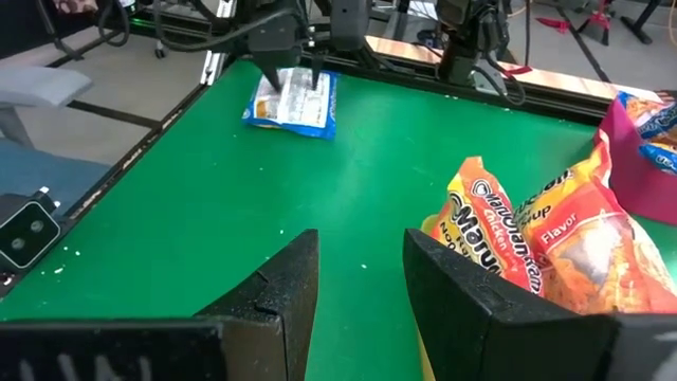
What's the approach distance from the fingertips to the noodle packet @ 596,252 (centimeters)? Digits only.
5.3
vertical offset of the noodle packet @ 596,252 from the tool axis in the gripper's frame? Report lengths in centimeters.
down by 3.5
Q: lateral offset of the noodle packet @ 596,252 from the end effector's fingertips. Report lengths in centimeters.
right by 12.0
